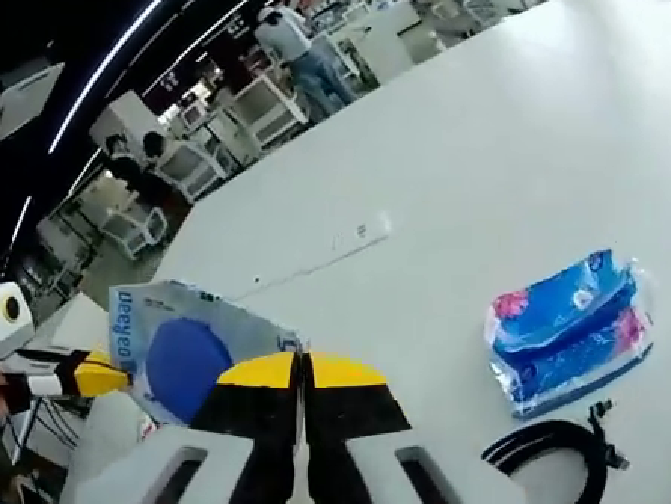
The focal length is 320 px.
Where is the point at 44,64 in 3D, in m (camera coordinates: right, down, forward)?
(-3.079, -1.903, 1.832)

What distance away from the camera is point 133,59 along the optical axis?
13.378 ft

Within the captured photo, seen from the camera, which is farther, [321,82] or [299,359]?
[321,82]

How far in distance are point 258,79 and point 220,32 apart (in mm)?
1115

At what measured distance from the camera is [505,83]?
48.1 centimetres

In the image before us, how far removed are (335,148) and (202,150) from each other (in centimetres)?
244.7

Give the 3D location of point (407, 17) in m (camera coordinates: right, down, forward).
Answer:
(1.246, -3.497, 3.805)

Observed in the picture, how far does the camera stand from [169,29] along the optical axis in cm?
404.0

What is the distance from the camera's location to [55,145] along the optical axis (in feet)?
11.523

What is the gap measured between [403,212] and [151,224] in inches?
127.12

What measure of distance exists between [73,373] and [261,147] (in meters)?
2.660

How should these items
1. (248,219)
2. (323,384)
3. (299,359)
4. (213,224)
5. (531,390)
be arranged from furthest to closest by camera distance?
1. (213,224)
2. (248,219)
3. (531,390)
4. (299,359)
5. (323,384)

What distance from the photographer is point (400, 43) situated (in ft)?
8.064

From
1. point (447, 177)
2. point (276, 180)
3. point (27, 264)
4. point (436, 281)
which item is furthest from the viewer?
point (27, 264)

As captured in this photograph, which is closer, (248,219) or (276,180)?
(248,219)

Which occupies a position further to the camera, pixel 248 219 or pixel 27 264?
pixel 27 264

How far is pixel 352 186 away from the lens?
56.5cm

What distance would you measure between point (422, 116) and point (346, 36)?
8.147 ft

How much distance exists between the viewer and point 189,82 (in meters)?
2.934

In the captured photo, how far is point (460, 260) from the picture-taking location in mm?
331

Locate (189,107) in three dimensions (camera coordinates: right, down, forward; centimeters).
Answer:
(-170.8, -167.7, 317.5)

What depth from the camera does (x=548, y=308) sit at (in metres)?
0.219

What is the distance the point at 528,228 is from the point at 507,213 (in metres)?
0.037
